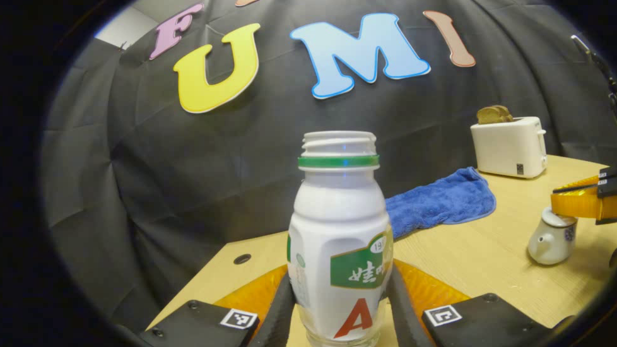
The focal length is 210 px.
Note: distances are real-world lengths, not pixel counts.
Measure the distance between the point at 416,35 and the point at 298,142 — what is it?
1.944 feet

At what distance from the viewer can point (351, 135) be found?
8.4 cm

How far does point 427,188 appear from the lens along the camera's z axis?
0.454m

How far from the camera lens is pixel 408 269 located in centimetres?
10.1

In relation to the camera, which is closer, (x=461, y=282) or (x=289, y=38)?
(x=461, y=282)

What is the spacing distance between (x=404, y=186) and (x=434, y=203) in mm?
173

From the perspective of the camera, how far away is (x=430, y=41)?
458 millimetres

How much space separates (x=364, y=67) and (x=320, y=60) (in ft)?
0.432

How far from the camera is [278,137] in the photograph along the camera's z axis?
1.783 feet

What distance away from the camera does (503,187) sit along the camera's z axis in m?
0.337

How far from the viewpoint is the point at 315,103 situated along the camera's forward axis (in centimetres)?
52.5

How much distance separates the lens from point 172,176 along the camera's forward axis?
56.9 cm

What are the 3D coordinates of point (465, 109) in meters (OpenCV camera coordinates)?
(0.512, -0.250, 0.490)

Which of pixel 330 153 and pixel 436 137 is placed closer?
pixel 330 153

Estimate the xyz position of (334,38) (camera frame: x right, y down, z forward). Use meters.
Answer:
(0.060, -0.475, 0.489)

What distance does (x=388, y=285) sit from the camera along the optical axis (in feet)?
0.311

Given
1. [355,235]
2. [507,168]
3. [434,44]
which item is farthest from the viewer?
[434,44]

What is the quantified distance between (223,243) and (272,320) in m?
0.658

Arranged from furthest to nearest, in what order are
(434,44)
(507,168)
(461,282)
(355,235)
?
(434,44)
(507,168)
(461,282)
(355,235)

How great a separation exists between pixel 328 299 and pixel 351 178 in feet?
0.225

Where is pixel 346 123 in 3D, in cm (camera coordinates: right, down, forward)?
(9.9, -15.4, 52.7)
